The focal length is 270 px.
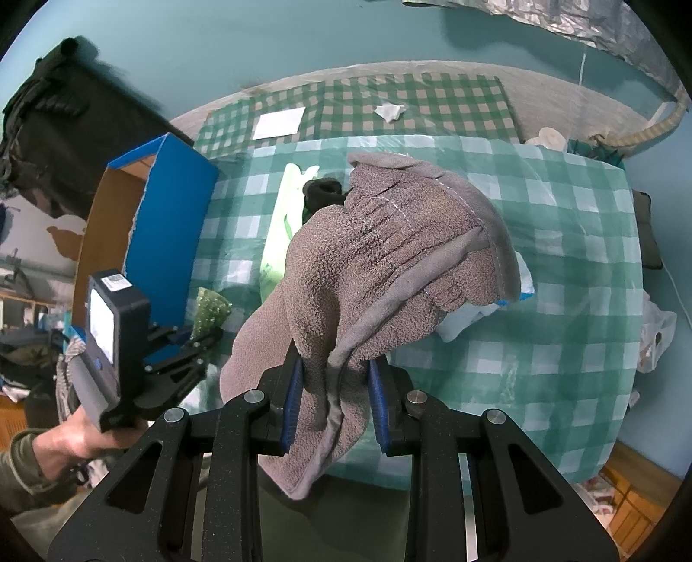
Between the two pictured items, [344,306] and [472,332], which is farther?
[472,332]

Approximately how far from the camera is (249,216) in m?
0.320

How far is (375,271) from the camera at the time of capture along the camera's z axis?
0.300 ft

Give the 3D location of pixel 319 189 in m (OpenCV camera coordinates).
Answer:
(-0.014, -0.083, 0.237)

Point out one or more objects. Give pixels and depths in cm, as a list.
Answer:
- grey-brown fleece glove (389, 268): 9.0 cm

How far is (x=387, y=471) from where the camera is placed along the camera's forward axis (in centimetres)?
21.8

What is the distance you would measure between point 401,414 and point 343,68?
0.957 m

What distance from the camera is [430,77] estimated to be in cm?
61.5

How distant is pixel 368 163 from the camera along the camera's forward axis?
3.79 inches

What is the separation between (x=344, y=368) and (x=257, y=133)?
37.16 inches

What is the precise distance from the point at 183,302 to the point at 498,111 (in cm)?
86.8

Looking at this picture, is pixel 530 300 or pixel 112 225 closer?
pixel 530 300

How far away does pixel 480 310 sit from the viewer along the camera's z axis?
199mm

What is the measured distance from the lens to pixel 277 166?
32.0 cm

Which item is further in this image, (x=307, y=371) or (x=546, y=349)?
(x=546, y=349)

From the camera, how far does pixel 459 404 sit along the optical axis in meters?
0.213

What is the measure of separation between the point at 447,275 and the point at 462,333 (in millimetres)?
167

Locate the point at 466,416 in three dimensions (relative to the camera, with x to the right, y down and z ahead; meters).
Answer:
(0.043, 0.044, 0.070)
